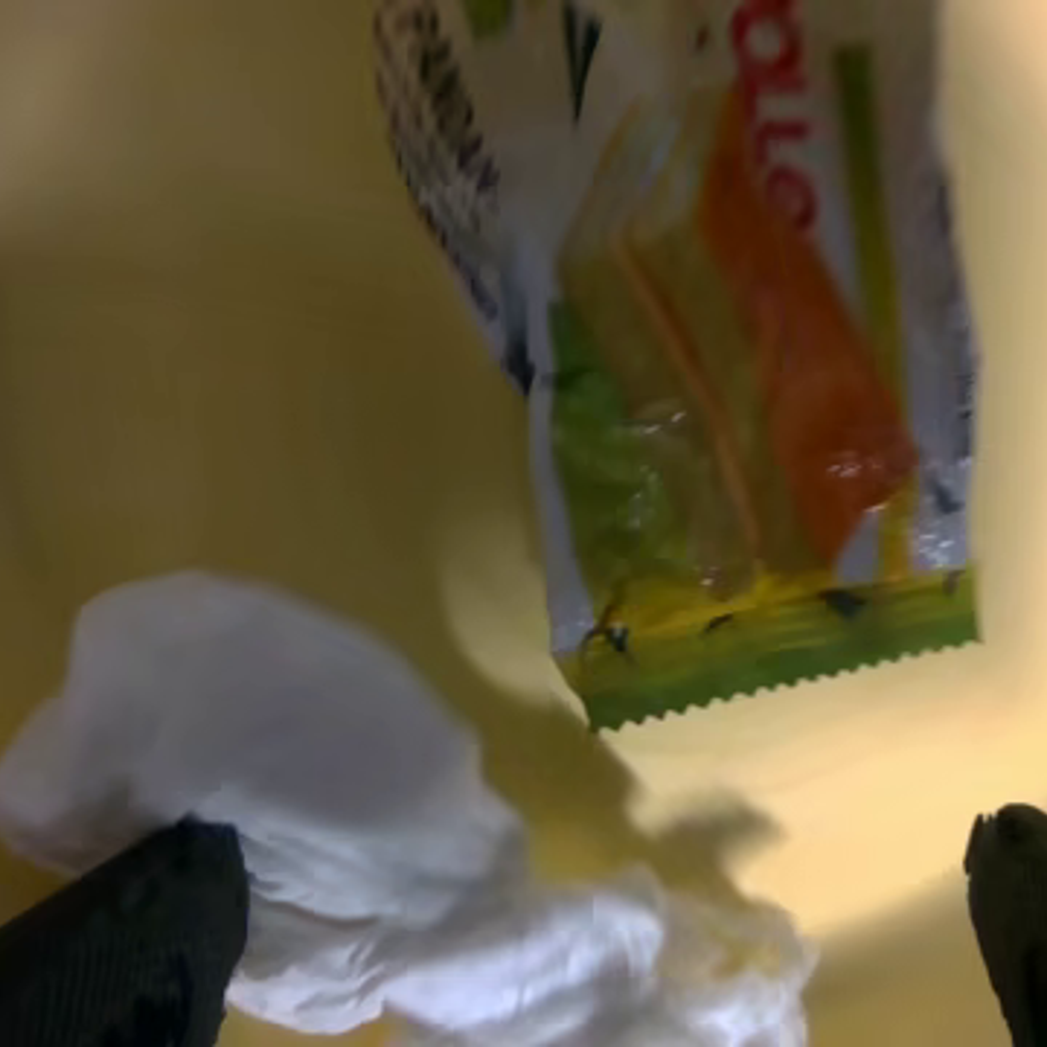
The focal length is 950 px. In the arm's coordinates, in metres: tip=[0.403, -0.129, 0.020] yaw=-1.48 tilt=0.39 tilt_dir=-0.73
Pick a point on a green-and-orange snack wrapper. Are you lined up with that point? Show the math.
Green-and-orange snack wrapper: pixel (667, 149)
Going straight down, the gripper lands at: (540, 766)
Gap right in the picture ≈ 0.007 m
Gap up in the picture ≈ 0.069 m
Picture right, in the arm's axes = (cos(yaw), sin(yaw)) = (cos(-1.48), sin(-1.48)) = (0.091, -0.996)
Picture up, in the arm's axes = (-sin(yaw), cos(yaw)) = (0.996, 0.091)
Move = gap right × picture right + gap up × picture up = 0.007 × (0.091, -0.996) + 0.069 × (0.996, 0.091) = (0.069, -0.001) m
Goal = tip + move = (0.403, -0.129) + (0.069, -0.001) = (0.472, -0.130) m
Length of the move = √(0.069² + (-0.001)²) = 0.069 m
Lined up (within 0.02 m)? 0.069 ≥ 0.02, so no
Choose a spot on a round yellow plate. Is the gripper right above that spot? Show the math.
Round yellow plate: pixel (91, 362)
Going straight down, the gripper lands at: (540, 766)
Gap right in the picture ≈ -0.046 m
Gap up in the picture ≈ 0.049 m
Picture right, in the arm's axes = (cos(yaw), sin(yaw)) = (cos(-1.48), sin(-1.48)) = (0.091, -0.996)
Picture up, in the arm's axes = (-sin(yaw), cos(yaw)) = (0.996, 0.091)
Move = gap right × picture right + gap up × picture up = -0.046 × (0.091, -0.996) + 0.049 × (0.996, 0.091) = (0.045, 0.050) m
Goal = tip + move = (0.403, -0.129) + (0.045, 0.050) = (0.448, -0.079) m
Length of the move = √(0.045² + 0.050²) = 0.067 m
Lined up (within 0.02 m)? 0.067 ≥ 0.02, so no
